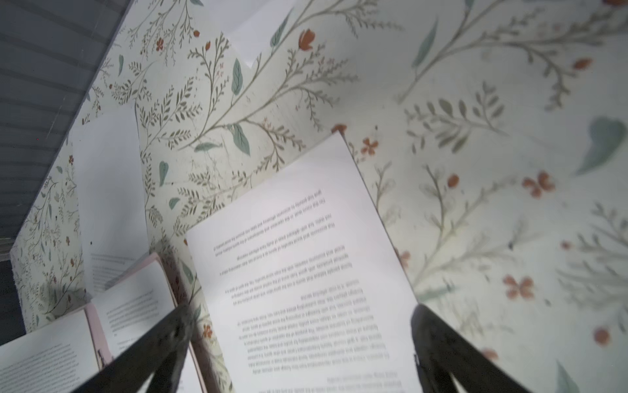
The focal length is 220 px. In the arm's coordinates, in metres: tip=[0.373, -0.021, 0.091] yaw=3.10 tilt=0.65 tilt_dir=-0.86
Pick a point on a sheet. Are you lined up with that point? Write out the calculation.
Sheet: pixel (295, 258)
Going straight down, the gripper lands at: (350, 261)
Gap right in the picture ≈ -0.049 m
Gap up in the picture ≈ -0.005 m
Picture right, in the arm's axes = (cos(yaw), sin(yaw)) = (cos(3.10), sin(3.10)) = (-0.999, 0.042)
Picture up, in the arm's axes = (-sin(yaw), cos(yaw)) = (-0.042, -0.999)
Move = gap right × picture right + gap up × picture up = -0.049 × (-0.999, 0.042) + (-0.005) × (-0.042, -0.999) = (0.049, 0.003) m
New position = tip + move = (0.373, -0.021) + (0.049, 0.003) = (0.422, -0.018) m
Length of the move = √(0.049² + 0.003²) = 0.049 m
Lined up (within 0.02 m)? 0.049 ≥ 0.02, so no
